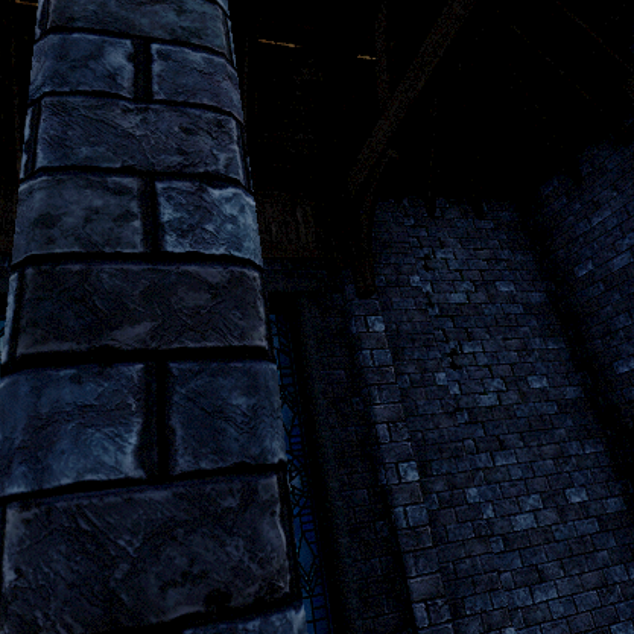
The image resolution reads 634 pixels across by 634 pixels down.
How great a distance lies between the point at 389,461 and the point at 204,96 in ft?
18.0

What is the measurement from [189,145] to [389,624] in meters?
5.97

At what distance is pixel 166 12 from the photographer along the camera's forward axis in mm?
1203

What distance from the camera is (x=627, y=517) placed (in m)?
6.87

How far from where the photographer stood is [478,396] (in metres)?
6.87

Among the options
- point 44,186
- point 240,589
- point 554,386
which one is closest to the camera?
point 240,589

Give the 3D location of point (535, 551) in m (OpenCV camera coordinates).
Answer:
(2.69, 2.89, 6.24)

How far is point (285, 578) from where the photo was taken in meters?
0.80

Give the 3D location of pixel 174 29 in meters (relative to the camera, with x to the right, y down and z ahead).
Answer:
(-0.36, -0.72, 1.19)

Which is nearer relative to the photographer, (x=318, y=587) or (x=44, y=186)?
(x=44, y=186)

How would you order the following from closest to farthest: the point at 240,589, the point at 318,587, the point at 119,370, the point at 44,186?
1. the point at 240,589
2. the point at 119,370
3. the point at 44,186
4. the point at 318,587

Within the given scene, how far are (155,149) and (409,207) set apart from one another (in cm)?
725

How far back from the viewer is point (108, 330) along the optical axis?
84 centimetres

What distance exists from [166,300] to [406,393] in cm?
591

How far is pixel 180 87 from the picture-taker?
1116mm

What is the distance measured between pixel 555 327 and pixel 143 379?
8.11 m

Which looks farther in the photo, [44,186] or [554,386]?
[554,386]

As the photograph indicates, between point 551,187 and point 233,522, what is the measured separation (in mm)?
8770

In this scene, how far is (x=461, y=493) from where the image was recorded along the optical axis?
6.22 metres

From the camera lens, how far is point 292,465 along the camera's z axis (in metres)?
6.11

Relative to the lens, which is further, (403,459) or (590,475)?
(590,475)

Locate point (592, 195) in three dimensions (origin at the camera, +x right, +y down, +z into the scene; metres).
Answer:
(4.13, -1.84, 7.50)

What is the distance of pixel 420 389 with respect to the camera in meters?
6.61
